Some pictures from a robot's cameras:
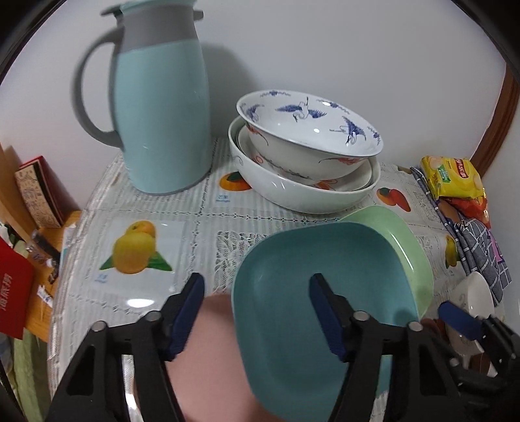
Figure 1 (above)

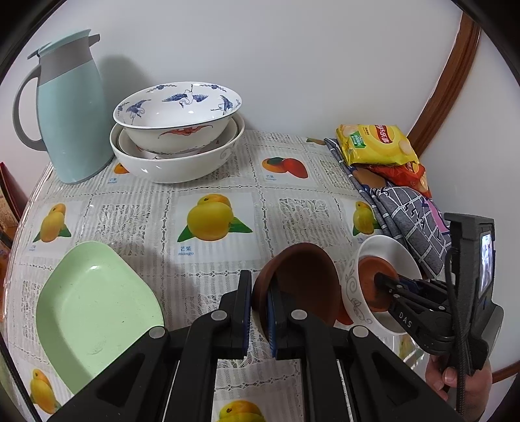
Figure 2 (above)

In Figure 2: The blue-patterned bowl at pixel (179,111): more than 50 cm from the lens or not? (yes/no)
no
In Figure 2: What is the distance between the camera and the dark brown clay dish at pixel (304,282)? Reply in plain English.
It's about 12.9 cm away.
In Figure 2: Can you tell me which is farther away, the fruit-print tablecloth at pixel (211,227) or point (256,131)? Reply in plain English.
I'd go with point (256,131).
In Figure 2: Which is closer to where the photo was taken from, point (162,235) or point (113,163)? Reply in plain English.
Point (162,235), it seems.
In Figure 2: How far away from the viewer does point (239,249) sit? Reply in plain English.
Maybe 22.5 cm.
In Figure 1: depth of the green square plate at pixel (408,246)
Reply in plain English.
I'd say 20.4 cm.
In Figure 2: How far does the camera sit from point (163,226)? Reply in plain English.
Maybe 21.7 cm.
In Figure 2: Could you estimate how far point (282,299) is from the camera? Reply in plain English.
9.2 cm or so.
